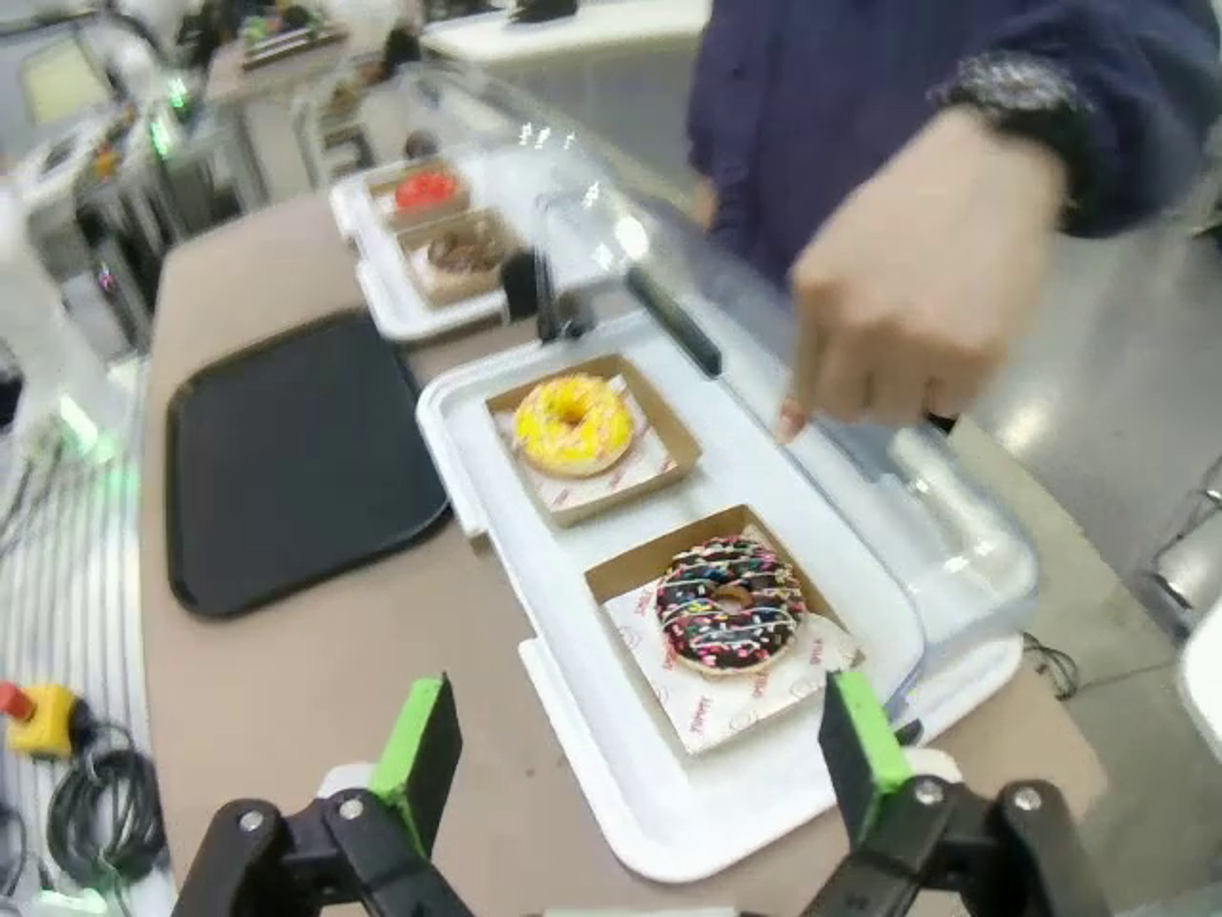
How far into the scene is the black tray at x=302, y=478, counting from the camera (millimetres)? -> Roughly 566 mm.
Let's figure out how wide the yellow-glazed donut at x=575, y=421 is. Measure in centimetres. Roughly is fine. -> Around 9 cm across.
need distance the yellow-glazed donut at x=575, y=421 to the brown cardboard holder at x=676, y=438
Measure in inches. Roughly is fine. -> Close to 3 in.
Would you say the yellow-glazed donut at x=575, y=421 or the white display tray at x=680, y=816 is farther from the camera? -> Probably the yellow-glazed donut.
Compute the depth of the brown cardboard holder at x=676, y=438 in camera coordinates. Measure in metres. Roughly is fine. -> 0.50 m.
